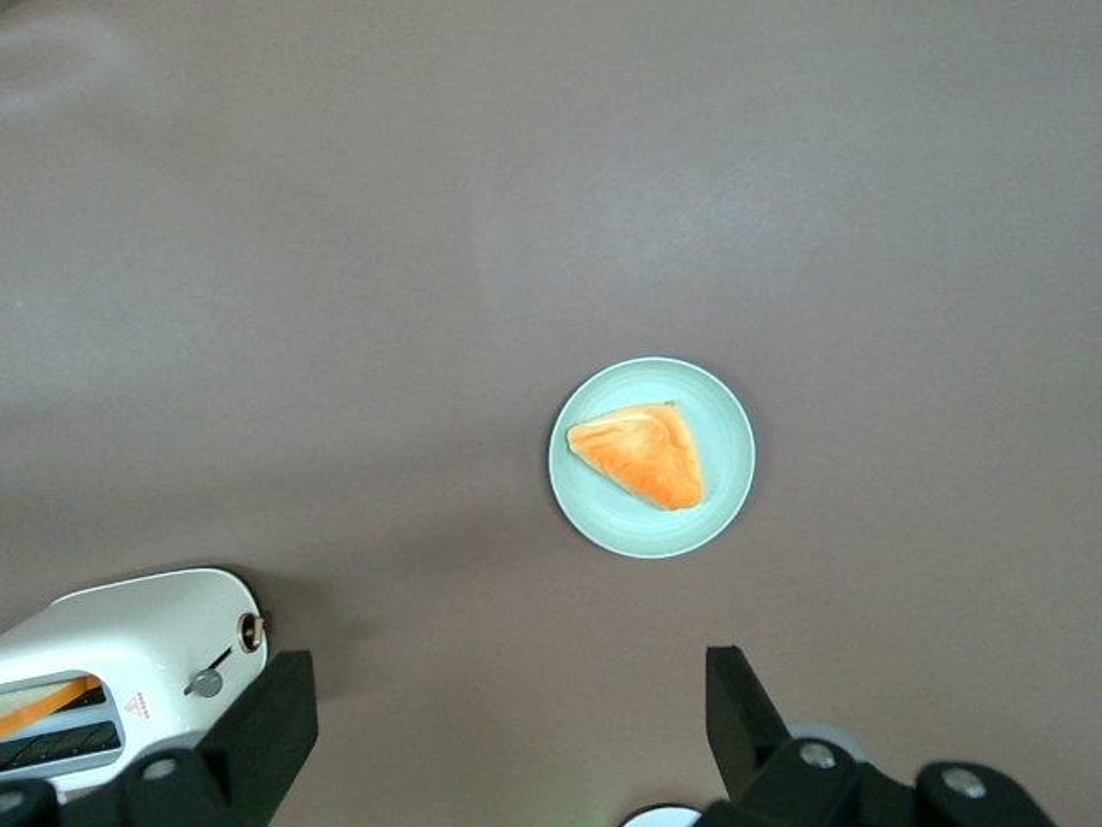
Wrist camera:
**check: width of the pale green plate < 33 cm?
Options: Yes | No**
Yes

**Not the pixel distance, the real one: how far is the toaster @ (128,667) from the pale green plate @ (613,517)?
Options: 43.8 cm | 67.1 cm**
43.8 cm

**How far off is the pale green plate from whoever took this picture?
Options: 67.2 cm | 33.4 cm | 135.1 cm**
67.2 cm

